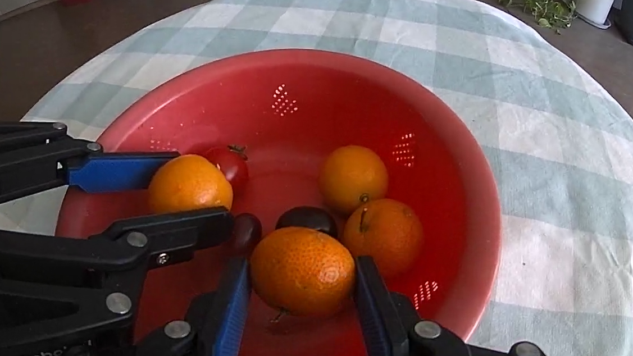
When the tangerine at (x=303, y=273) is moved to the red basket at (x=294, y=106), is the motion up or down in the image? up
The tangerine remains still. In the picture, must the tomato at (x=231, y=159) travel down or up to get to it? down
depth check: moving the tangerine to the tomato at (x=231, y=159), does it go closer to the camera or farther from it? farther
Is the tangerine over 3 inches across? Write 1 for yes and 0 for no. 0
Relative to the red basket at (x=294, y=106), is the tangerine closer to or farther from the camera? closer
